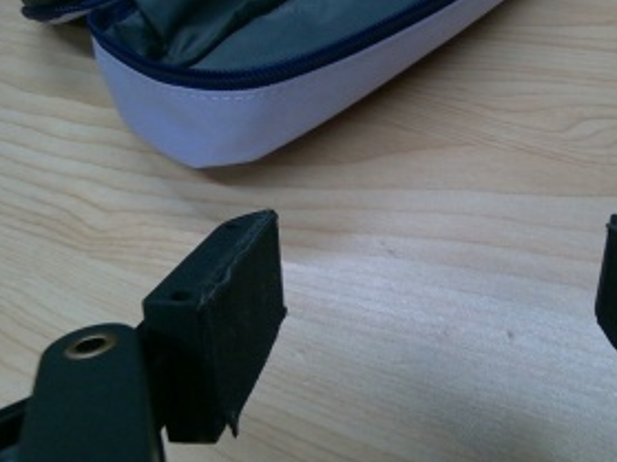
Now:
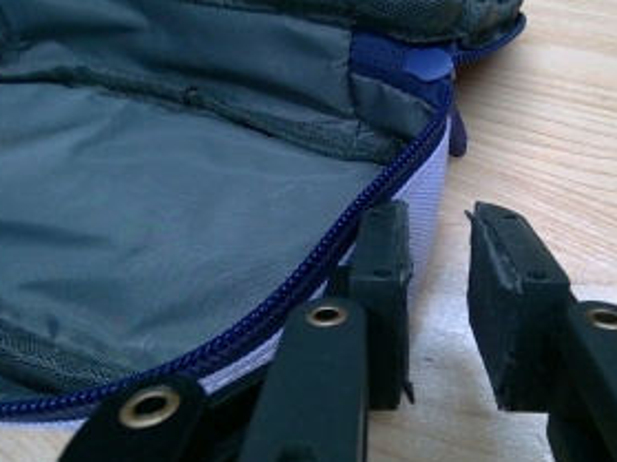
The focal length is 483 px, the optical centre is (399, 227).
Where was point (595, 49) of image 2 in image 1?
out of view
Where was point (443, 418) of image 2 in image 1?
[321, 236]
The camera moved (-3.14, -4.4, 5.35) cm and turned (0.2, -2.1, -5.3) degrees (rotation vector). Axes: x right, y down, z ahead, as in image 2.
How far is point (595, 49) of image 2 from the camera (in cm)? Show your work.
Same point in image 1: out of view, so can't triangulate
Depth ~ 19.1 cm
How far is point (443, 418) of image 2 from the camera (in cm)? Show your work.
Same point in image 1: (321, 236)
Lens distortion: small
Corrected for the turn = (321, 236) rotated by (-0.2, 2.1, 5.3) degrees = (338, 231)
Parallax in y = 231 - 418 = -187 px
Pixels from centre = 231 - 227 = 4 px
Depth = (focal length * move down - pixels from centre * move ahead) / parallax = (483 * (-4.4) - 4 * 5.35) / (-187) = (-2125.2 - 21.4) / (-187) = -2146.6 / (-187) = 11.5 cm
